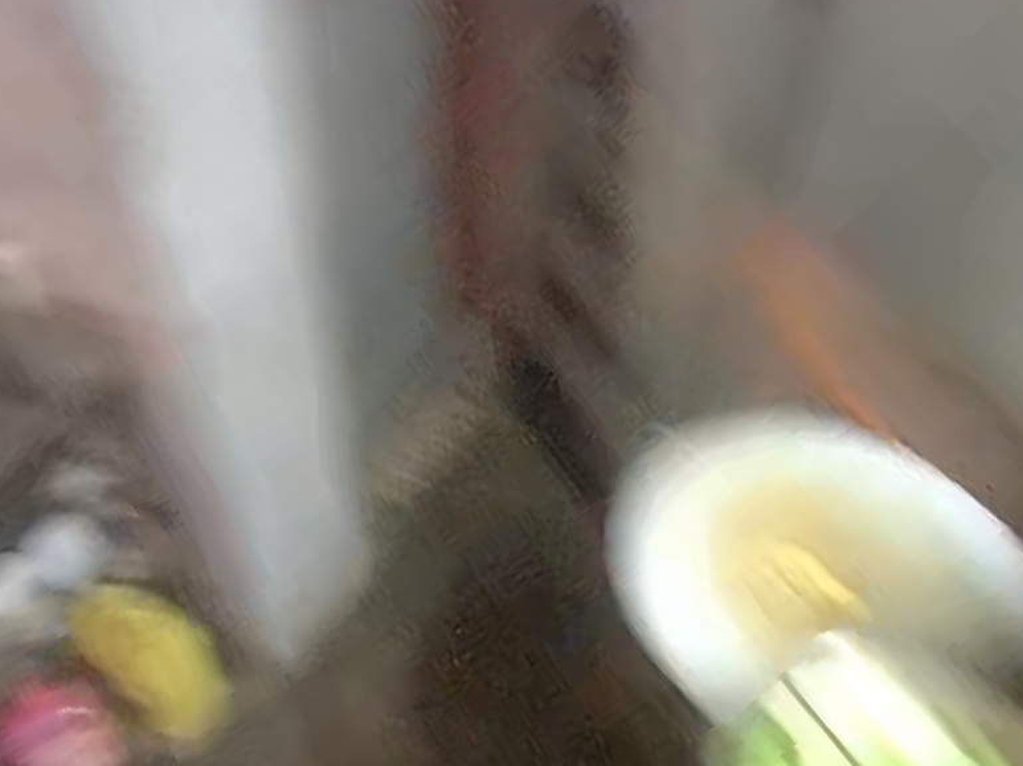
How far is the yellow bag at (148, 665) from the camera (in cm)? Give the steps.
Opposite edges: (83, 586), (219, 729)
Actual size ~ 31.0 cm
Size in pixels = sqrt((219 - 83)**2 + (729 - 586)**2) = 197 px
Focal length ~ 890 px
Depth = focal length * actual size / size in pixels = 890 * 31.0 / 197 = 140.1 cm
